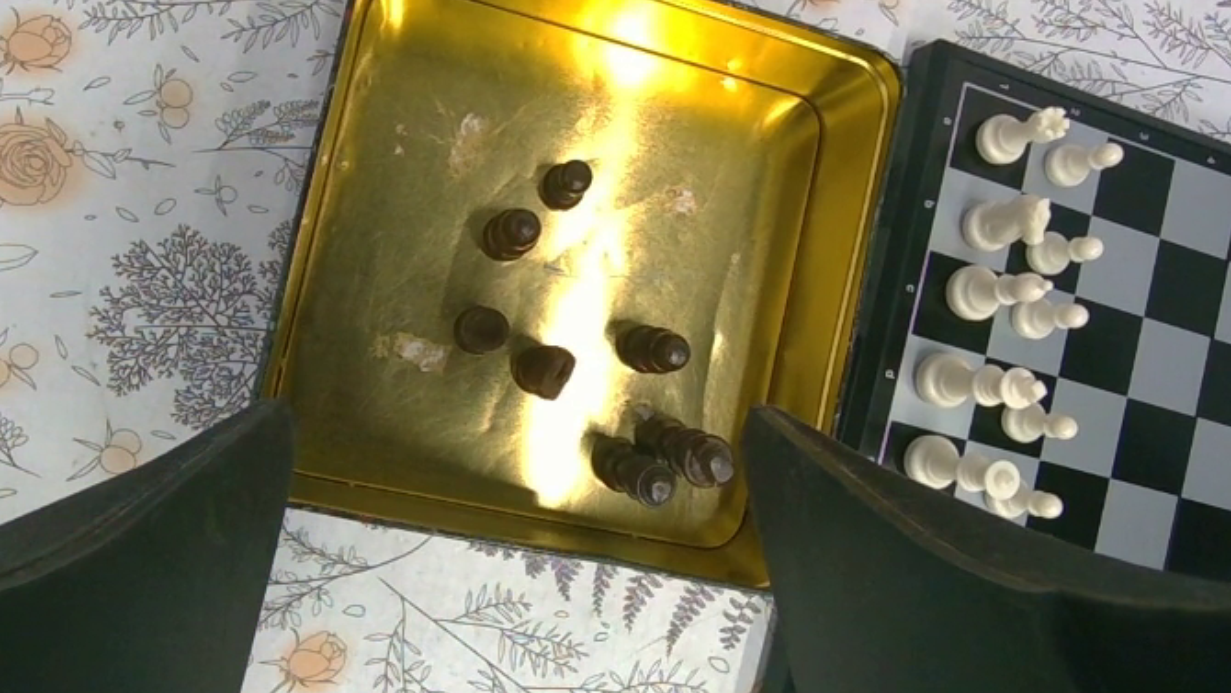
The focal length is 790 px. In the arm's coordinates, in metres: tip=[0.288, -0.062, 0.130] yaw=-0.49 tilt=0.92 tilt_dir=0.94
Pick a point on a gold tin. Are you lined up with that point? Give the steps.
Gold tin: pixel (531, 59)
Spot straight below the gripper: (463, 389)
Error right in the picture ≈ 0.023 m
Error up in the picture ≈ 0.113 m
Picture right, in the arm's axes = (cos(yaw), sin(yaw)) = (cos(-0.49), sin(-0.49)) = (0.882, -0.471)
Picture up, in the arm's axes = (-sin(yaw), cos(yaw)) = (0.471, 0.882)
Move = error right · picture right + error up · picture up = 0.023 · (0.882, -0.471) + 0.113 · (0.471, 0.882) = (0.074, 0.089) m
Target = tip + move = (0.288, -0.062) + (0.074, 0.089) = (0.362, 0.027) m
Length of the move = √(0.074² + 0.089²) = 0.116 m
Lined up (within 0.02 m)? 0.116 ≥ 0.02, so no
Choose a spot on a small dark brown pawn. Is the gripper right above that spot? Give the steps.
Small dark brown pawn: pixel (570, 179)
Spot straight below the gripper: (463, 389)
Error right in the picture ≈ 0.034 m
Error up in the picture ≈ 0.069 m
Picture right, in the arm's axes = (cos(yaw), sin(yaw)) = (cos(-0.49), sin(-0.49)) = (0.882, -0.471)
Picture up, in the arm's axes = (-sin(yaw), cos(yaw)) = (0.471, 0.882)
Move = error right · picture right + error up · picture up = 0.034 · (0.882, -0.471) + 0.069 · (0.471, 0.882) = (0.062, 0.045) m
Target = tip + move = (0.288, -0.062) + (0.062, 0.045) = (0.350, -0.017) m
Length of the move = √(0.062² + 0.045²) = 0.077 m
Lined up (within 0.02 m)? 0.077 ≥ 0.02, so no
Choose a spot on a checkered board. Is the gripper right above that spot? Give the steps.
Checkered board: pixel (1174, 377)
Spot straight below the gripper: (463, 389)
Error right in the picture ≈ 0.272 m
Error up in the picture ≈ 0.002 m
Picture right, in the arm's axes = (cos(yaw), sin(yaw)) = (cos(-0.49), sin(-0.49)) = (0.882, -0.471)
Picture up, in the arm's axes = (-sin(yaw), cos(yaw)) = (0.471, 0.882)
Move = error right · picture right + error up · picture up = 0.272 · (0.882, -0.471) + 0.002 · (0.471, 0.882) = (0.241, -0.126) m
Target = tip + move = (0.288, -0.062) + (0.241, -0.126) = (0.529, -0.188) m
Length of the move = √(0.241² + (-0.126)²) = 0.272 m
Lined up (within 0.02 m)? 0.272 ≥ 0.02, so no
